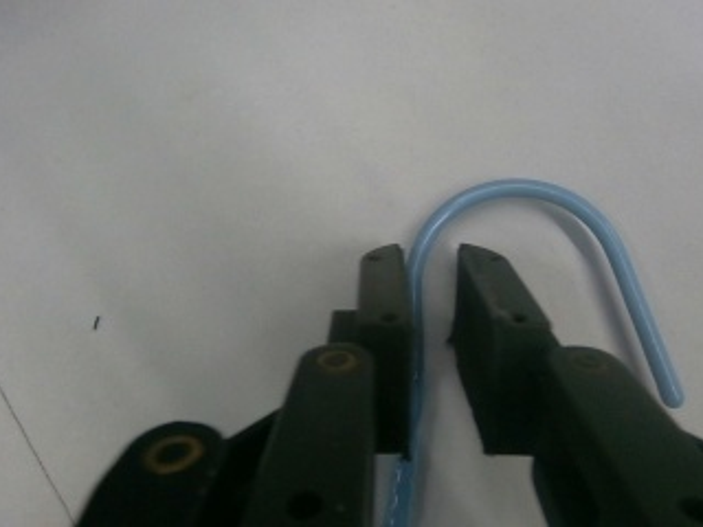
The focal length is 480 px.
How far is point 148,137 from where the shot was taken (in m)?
0.122

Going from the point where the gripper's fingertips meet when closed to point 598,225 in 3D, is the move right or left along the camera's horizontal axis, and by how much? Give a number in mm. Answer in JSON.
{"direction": "right", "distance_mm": 40}

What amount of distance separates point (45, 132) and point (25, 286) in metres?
0.039

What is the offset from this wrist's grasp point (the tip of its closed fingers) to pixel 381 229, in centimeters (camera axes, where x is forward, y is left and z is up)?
(0.2, 1.0, 1.4)

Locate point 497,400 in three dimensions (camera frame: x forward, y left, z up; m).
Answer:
(0.070, -0.022, -0.020)

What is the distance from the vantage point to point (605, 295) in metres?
0.106

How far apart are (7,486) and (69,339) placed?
0.036 metres

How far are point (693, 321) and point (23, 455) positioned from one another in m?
0.158

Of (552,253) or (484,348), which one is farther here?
(552,253)

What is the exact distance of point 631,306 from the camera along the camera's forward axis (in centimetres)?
10.5

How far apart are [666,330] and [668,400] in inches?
0.62

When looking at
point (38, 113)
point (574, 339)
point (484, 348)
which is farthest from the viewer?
point (38, 113)

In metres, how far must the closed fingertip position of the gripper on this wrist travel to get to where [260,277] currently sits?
0.039

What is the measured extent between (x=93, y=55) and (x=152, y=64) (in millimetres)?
16

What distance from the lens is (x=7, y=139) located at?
0.126 metres

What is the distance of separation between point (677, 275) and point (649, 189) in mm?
21

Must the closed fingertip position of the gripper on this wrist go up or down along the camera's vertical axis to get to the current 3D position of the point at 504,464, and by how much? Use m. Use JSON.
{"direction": "down", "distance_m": 0.039}

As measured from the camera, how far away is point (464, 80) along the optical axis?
11.6 cm

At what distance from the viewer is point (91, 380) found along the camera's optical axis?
11.7cm

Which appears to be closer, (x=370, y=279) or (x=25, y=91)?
(x=370, y=279)

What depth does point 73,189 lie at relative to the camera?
0.403ft

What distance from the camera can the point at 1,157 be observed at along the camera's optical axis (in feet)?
0.413

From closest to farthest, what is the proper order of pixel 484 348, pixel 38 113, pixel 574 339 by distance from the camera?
pixel 484 348, pixel 574 339, pixel 38 113

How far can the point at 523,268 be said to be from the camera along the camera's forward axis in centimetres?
10.9

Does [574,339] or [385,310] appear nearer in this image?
[385,310]

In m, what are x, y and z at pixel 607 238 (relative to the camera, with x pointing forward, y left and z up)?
(0.106, -0.059, 0.006)

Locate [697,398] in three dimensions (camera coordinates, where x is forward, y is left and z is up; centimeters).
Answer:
(10.2, -7.8, -3.1)
